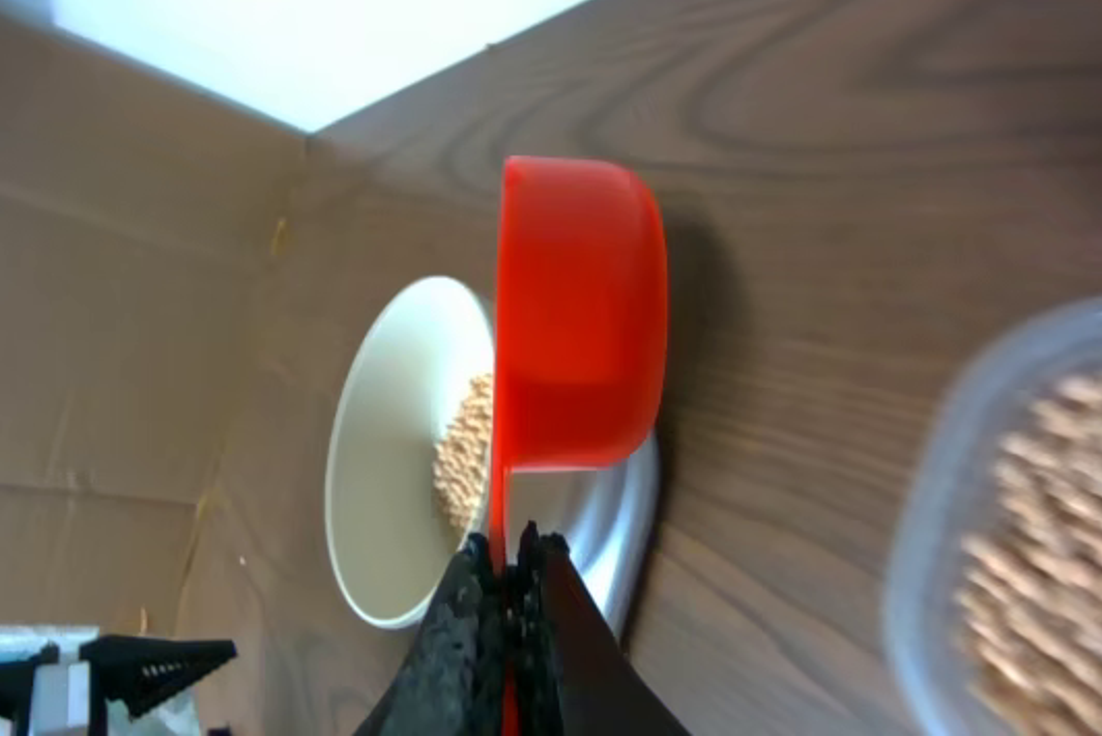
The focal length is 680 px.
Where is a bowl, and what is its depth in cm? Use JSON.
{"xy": [425, 349], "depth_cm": 38.8}
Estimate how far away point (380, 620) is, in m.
0.30
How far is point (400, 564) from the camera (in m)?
0.36
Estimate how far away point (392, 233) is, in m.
0.67
